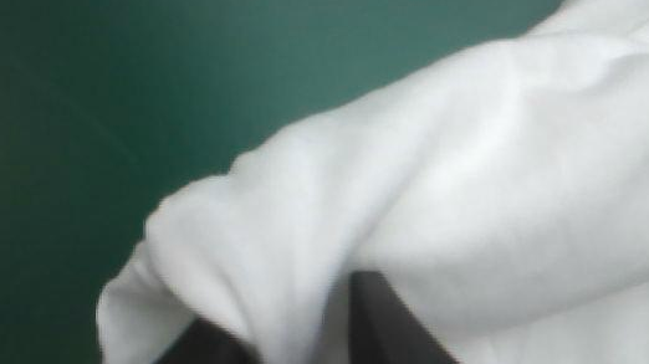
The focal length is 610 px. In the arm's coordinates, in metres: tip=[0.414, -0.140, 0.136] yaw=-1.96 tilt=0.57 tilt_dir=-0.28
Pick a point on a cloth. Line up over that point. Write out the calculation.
Cloth: at (520, 184)
Going straight down, the gripper lands at: (311, 315)
Error right in the image ≈ 0.050 m
Error up in the image ≈ 0.028 m
Image right, in the arm's axes = (cos(yaw), sin(yaw)) = (cos(-1.96), sin(-1.96)) = (-0.379, -0.925)
Image up, in the arm's axes = (-sin(yaw), cos(yaw)) = (0.925, -0.379)
Move = error right * image right + error up * image up = 0.050 * (-0.379, -0.925) + 0.028 * (0.925, -0.379) = (0.007, -0.057) m
New position = tip + move = (0.414, -0.140) + (0.007, -0.057) = (0.421, -0.197) m
Length of the move = sqrt(0.007^2 + (-0.057)^2) = 0.057 m
Lined up already (within 0.02 m)? 0.057 >= 0.02, so no
